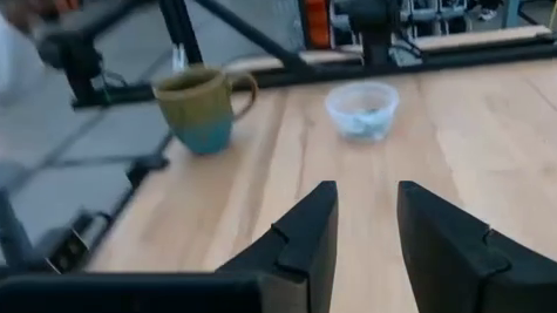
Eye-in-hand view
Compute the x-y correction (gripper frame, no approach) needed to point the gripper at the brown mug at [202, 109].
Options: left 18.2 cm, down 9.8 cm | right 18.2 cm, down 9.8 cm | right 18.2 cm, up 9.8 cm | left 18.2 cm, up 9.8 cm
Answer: left 18.2 cm, down 9.8 cm
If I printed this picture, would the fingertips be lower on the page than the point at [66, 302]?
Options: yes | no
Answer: no
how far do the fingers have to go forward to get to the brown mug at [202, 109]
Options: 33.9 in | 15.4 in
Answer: 15.4 in
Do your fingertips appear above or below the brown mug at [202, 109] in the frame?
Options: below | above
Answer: below
